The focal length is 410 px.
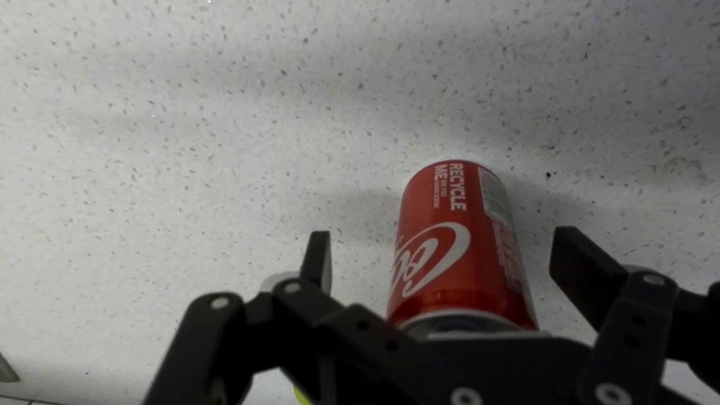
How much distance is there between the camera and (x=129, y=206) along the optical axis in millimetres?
269

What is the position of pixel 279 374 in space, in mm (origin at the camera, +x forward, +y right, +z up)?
(358, -74, -154)

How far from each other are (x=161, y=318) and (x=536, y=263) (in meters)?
0.29

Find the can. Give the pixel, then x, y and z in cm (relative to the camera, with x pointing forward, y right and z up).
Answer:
(453,248), at (15.6, 3.4, -1.9)

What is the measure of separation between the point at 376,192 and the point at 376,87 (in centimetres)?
6.1

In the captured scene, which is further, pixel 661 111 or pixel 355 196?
pixel 355 196

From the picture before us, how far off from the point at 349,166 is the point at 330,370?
0.15 meters

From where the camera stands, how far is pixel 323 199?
24.4cm

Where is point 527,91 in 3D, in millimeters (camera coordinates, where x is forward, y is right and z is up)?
(192, 77, 50)

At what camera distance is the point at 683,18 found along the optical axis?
0.17 metres

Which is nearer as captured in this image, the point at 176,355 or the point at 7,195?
the point at 176,355

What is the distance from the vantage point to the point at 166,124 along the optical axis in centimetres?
23.0

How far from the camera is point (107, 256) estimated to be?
30.0 centimetres

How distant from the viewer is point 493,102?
0.20 m

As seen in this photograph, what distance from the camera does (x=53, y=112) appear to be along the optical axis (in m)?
0.24

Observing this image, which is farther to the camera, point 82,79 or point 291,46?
point 82,79

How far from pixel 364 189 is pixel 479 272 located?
4.08 inches

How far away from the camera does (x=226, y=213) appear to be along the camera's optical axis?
26.1 centimetres
